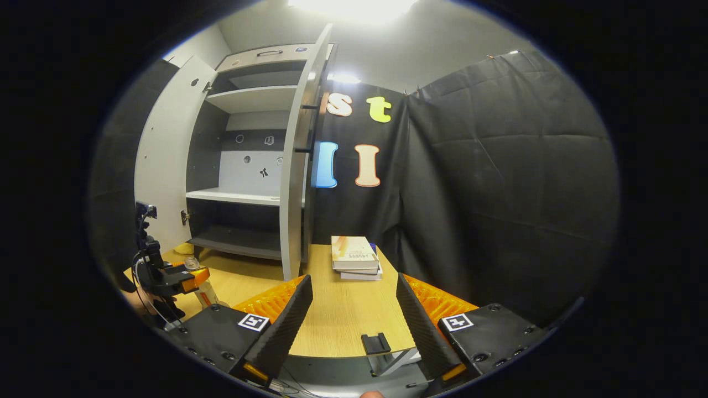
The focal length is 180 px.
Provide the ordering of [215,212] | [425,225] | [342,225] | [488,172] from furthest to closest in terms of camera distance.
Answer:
[342,225] > [425,225] > [215,212] > [488,172]

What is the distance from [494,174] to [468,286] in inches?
22.35

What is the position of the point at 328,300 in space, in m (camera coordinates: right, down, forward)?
(-0.082, 0.366, 0.500)

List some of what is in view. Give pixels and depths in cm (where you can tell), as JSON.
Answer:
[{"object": "black cloth wall", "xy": [498, 182], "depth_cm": 53.0}, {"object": "wooden table", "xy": [343, 315], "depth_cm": 43.9}, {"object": "small black clip-like stand", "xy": [376, 344]}]

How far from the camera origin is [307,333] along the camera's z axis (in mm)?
342

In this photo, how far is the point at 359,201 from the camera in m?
1.092

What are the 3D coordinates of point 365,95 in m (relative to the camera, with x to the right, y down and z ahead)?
(0.088, -0.905, 1.079)

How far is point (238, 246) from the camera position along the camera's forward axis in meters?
0.532

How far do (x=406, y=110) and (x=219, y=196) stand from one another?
135.9 cm

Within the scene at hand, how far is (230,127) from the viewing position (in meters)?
0.670

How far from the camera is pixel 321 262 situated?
0.744 meters

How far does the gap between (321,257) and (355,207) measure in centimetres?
43.2

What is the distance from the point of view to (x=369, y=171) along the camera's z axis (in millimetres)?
1096

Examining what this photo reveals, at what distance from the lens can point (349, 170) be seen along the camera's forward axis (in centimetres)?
105.2

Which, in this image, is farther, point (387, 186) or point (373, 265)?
point (387, 186)

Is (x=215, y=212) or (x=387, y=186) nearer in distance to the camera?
(x=215, y=212)

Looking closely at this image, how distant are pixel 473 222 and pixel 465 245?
0.127 metres

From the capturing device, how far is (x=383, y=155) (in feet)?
3.682
